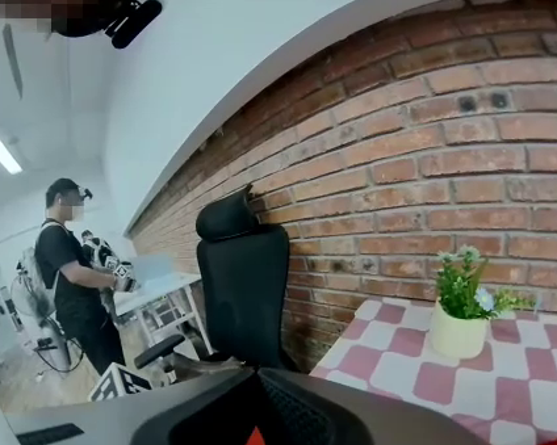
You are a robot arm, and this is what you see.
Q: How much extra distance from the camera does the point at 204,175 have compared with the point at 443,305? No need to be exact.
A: 0.71 metres farther.
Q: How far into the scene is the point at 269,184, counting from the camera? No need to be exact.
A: It's about 0.72 metres away.
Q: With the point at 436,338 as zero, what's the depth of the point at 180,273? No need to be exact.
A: Roughly 1.20 metres.
